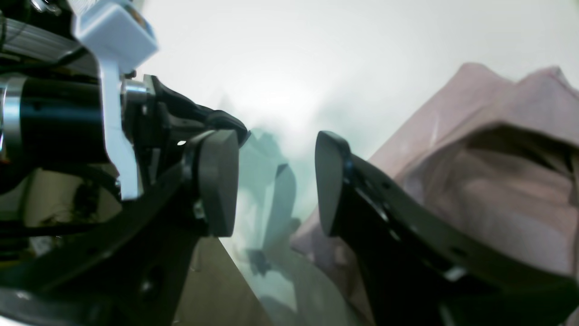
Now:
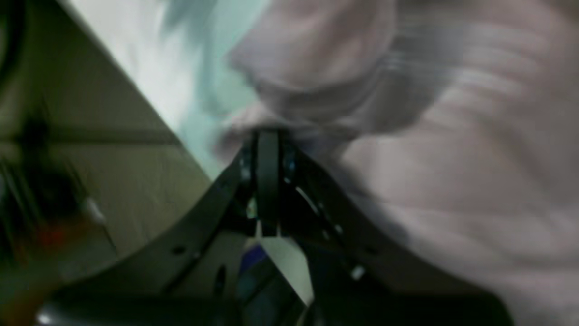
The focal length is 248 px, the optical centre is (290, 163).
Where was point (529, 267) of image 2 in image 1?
out of view
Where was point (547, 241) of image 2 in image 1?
out of view
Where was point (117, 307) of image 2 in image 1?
on the gripper
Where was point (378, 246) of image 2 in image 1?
on the gripper
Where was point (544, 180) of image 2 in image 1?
out of view
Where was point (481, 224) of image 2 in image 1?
out of view
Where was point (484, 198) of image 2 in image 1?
out of view
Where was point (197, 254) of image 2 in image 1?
on the gripper
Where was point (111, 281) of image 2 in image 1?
on the gripper
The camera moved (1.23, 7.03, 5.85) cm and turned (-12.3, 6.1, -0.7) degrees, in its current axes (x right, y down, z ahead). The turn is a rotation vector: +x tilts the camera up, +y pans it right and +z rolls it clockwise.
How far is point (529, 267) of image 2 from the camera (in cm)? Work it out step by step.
Match in image 1: out of view, so can't triangulate
Depth by eye ~ 11.1 cm
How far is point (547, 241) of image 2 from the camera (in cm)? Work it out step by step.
Match in image 1: out of view, so can't triangulate
Depth by eye ~ 10.8 cm
